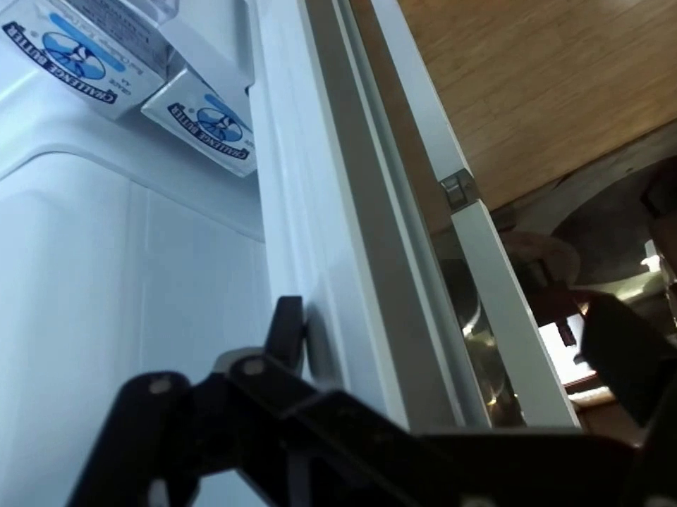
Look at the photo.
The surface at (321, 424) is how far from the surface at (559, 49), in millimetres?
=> 1956 mm
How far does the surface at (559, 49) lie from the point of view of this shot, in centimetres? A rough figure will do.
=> 174 cm
